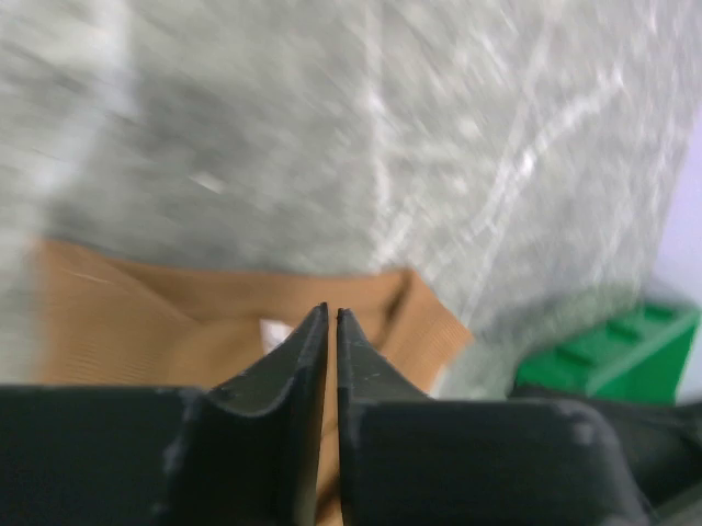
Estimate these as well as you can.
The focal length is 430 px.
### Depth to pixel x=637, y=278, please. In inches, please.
approximately 21.2 inches

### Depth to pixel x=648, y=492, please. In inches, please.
approximately 7.9 inches

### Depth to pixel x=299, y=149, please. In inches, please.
approximately 7.4 inches

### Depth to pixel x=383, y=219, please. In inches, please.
approximately 9.1 inches

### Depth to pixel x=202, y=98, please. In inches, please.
approximately 6.2 inches

